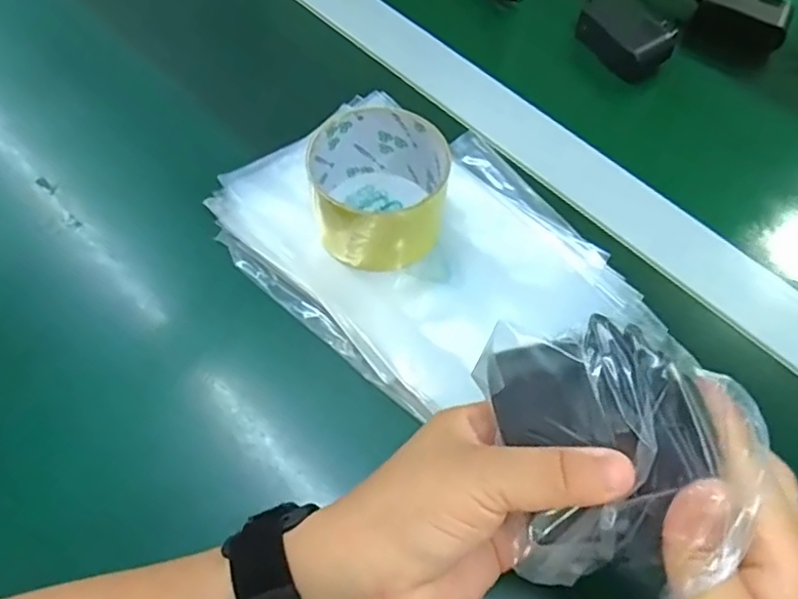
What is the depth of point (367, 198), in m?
0.354
